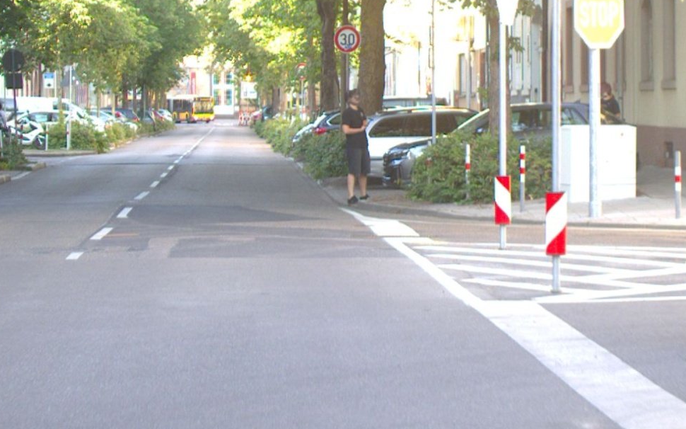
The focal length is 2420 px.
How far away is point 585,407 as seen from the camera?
38.8ft

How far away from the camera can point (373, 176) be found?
3942 cm

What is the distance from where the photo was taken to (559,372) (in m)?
13.3

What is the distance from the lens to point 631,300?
59.9 ft

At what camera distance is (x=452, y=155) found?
37141 mm

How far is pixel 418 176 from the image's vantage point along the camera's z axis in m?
37.9

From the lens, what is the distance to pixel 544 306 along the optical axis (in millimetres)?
17618

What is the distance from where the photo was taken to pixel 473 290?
61.8ft
